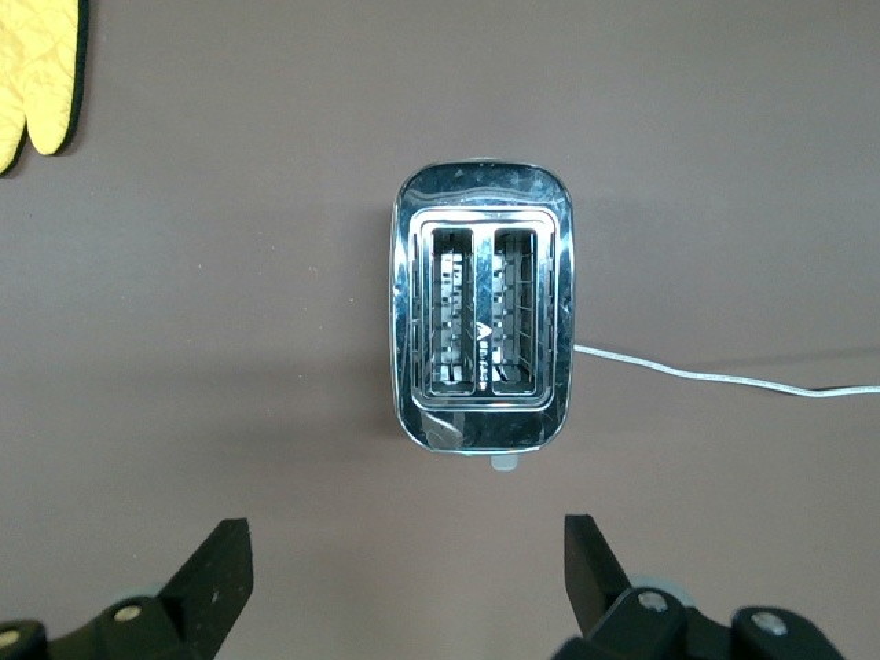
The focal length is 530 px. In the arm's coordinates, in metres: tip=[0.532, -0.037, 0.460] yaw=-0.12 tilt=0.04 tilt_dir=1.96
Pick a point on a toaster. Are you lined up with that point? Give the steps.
Toaster: pixel (481, 330)
Where the gripper would land: (435, 374)
Offset right in the picture ≈ 0.040 m
Offset up in the picture ≈ 0.038 m
Picture right, in the arm's axes = (cos(yaw), sin(yaw)) = (cos(-0.12), sin(-0.12)) = (0.993, -0.120)
Picture up, in the arm's axes = (-sin(yaw), cos(yaw)) = (0.120, 0.993)
Move = offset right × picture right + offset up × picture up = 0.040 × (0.993, -0.120) + 0.038 × (0.120, 0.993) = (0.044, 0.033) m
New position = tip + move = (0.532, -0.037) + (0.044, 0.033) = (0.576, -0.004) m
Distance to move = √(0.044² + 0.033²) = 0.055 m
Lined up (within 0.02 m)? 0.055 ≥ 0.02, so no
